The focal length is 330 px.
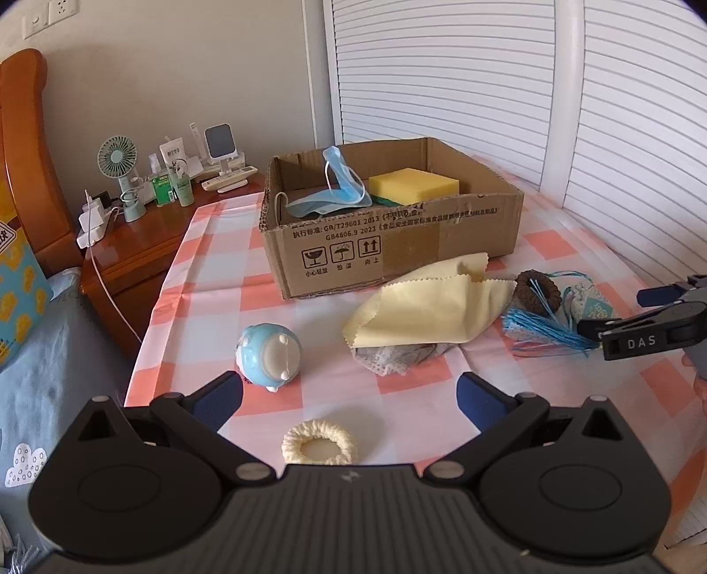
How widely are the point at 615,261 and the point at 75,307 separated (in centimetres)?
87.0

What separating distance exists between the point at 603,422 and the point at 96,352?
679 millimetres

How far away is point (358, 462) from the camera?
0.187 meters

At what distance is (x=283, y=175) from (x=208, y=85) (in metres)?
0.586

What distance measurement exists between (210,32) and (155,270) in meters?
0.697

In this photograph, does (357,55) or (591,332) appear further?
(357,55)

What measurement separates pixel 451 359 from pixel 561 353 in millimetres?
98

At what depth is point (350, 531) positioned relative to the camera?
0.138ft

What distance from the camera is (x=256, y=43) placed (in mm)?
723

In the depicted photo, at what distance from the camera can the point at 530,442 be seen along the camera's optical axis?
7.5 cm

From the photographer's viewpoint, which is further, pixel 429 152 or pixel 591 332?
pixel 429 152

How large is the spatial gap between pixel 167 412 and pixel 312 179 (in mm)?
446

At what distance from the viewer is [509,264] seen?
32.4 centimetres

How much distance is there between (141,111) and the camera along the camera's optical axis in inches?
26.01

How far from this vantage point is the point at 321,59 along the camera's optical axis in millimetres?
837

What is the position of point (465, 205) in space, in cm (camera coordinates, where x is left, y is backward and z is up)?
(-10.3, -27.4, 8.3)

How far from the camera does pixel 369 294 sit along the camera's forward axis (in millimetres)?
304

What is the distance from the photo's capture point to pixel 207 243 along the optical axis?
0.398 meters

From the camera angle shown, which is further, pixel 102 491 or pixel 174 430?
pixel 174 430

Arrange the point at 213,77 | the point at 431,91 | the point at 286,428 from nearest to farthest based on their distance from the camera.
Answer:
the point at 286,428, the point at 431,91, the point at 213,77

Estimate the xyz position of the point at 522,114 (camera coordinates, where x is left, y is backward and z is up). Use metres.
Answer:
(-0.310, -0.465, 0.329)

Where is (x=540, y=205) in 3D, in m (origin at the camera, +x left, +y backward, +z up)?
(-0.289, -0.424, 0.140)

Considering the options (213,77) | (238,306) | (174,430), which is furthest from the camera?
(213,77)
